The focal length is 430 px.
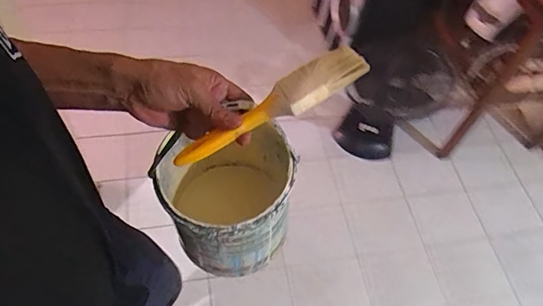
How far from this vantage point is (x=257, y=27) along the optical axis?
6.608ft

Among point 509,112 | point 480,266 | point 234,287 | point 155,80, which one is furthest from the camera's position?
point 509,112

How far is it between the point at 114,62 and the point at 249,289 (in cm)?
105.9

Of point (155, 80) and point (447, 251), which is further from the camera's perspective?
point (447, 251)

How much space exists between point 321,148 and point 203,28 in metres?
0.86

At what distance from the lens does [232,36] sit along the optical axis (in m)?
2.02

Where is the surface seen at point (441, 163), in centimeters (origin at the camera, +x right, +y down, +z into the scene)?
(66.9, 4.3, 170.1)

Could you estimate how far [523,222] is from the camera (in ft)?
5.26

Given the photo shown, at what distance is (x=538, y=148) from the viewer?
5.814 ft

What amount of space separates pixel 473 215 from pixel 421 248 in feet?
0.88

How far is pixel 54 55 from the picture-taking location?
1.414 feet

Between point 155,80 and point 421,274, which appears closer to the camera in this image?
point 155,80

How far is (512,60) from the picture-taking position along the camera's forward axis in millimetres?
1461

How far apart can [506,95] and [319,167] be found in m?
0.69

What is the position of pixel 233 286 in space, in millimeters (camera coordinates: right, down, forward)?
(-118, 415, 1346)

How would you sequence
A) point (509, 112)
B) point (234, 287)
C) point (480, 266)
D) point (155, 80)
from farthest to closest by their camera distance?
point (509, 112) → point (480, 266) → point (234, 287) → point (155, 80)

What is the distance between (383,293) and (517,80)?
0.87 metres

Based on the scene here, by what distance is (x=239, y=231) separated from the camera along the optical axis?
1.665ft

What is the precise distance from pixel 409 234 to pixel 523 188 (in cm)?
52.5

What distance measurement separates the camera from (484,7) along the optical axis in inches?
58.68

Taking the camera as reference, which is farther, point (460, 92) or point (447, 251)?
point (460, 92)

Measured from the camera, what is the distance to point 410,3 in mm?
1684

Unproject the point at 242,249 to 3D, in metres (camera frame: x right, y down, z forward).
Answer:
(-0.038, 0.128, 0.570)
